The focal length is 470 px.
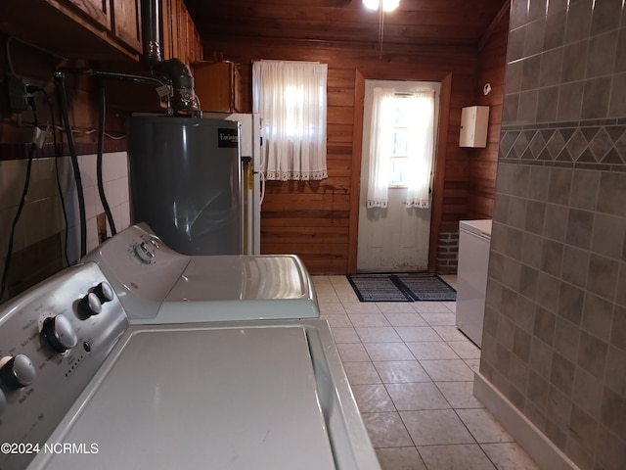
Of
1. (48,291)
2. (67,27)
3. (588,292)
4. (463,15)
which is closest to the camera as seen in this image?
(48,291)

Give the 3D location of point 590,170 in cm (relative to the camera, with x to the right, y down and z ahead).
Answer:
(101, -23, 170)

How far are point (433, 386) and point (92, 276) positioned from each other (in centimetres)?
210

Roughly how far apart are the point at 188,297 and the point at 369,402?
4.96ft

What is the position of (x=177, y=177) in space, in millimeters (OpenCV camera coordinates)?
(-579, -244, 1986)

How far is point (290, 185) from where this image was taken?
456cm

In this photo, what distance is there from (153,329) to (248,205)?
2.28 m

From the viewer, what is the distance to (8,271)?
1367mm

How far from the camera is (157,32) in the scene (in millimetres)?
1996

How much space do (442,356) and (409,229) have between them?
203cm

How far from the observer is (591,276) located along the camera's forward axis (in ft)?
5.57

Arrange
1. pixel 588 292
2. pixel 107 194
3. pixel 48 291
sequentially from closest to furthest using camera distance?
pixel 48 291 → pixel 588 292 → pixel 107 194

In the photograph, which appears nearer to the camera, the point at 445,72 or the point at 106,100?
the point at 106,100

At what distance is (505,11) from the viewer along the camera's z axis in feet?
13.2

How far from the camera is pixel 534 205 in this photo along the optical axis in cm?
203

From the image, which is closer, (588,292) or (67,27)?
(67,27)

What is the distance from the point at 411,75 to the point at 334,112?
83cm

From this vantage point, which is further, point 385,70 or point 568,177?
point 385,70

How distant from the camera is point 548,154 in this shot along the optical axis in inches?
76.4

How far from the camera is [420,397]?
2.53 metres

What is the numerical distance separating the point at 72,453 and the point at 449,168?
447cm

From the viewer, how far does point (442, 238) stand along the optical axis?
15.8 feet

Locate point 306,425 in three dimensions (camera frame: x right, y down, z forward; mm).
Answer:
(-10, 312, 762)
